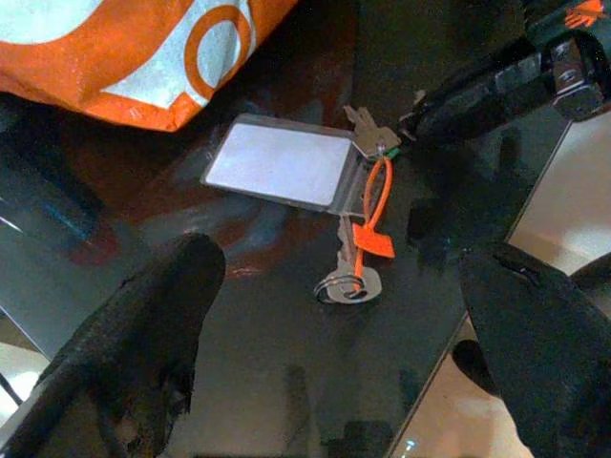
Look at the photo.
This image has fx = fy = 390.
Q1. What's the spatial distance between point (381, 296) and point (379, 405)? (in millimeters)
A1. 52 mm

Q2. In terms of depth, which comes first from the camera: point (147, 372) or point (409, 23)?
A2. point (147, 372)

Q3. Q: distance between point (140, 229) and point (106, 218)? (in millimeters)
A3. 28 mm

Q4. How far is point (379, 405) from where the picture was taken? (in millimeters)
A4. 179 mm

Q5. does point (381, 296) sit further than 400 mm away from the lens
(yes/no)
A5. no

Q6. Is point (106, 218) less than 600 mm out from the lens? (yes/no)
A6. yes

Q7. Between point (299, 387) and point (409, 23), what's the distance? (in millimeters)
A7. 270 mm

